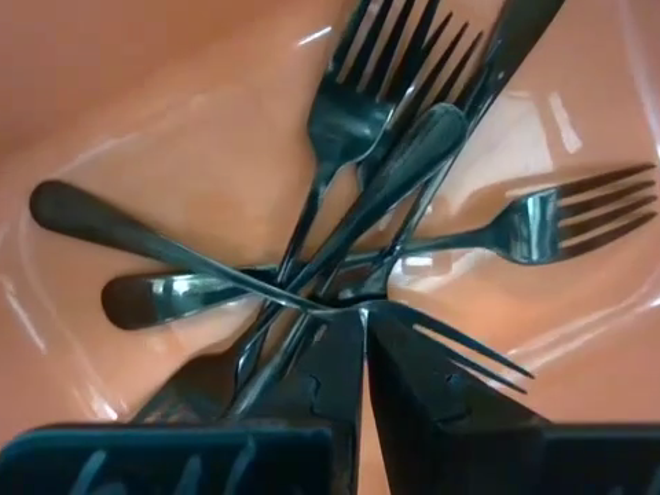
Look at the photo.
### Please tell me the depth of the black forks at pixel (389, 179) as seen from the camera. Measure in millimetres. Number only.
151

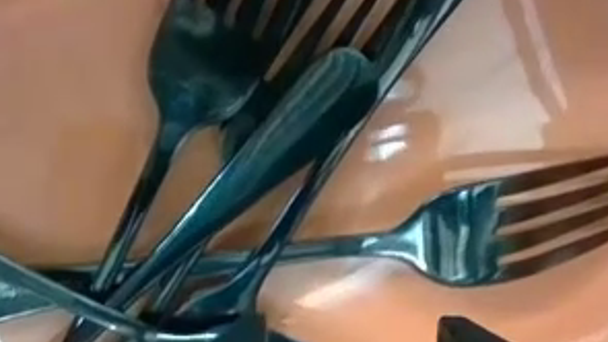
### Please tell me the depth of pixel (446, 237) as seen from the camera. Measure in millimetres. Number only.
159

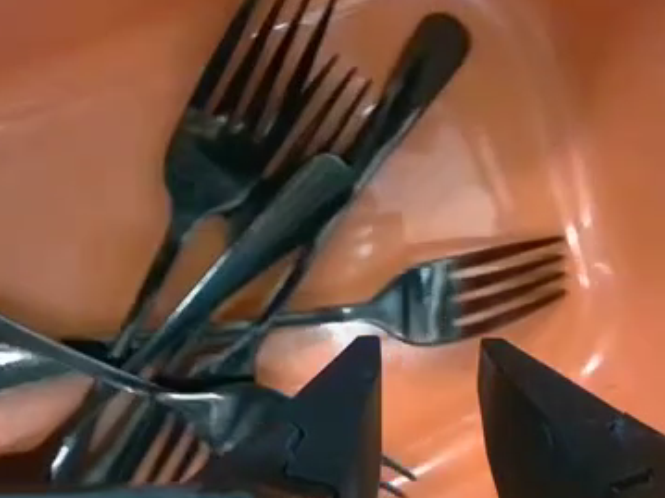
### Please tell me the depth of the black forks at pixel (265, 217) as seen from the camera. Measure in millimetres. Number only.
170

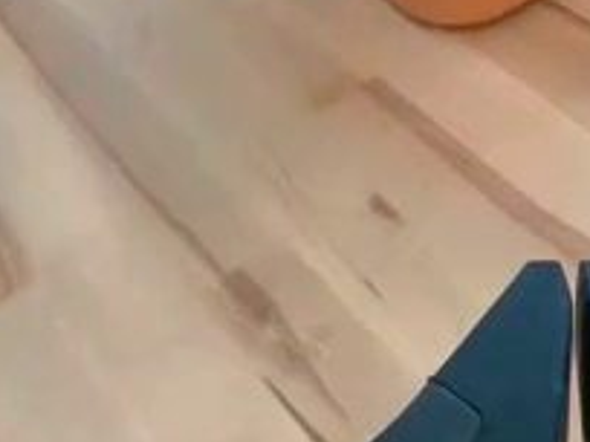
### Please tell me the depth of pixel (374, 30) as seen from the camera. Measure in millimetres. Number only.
485

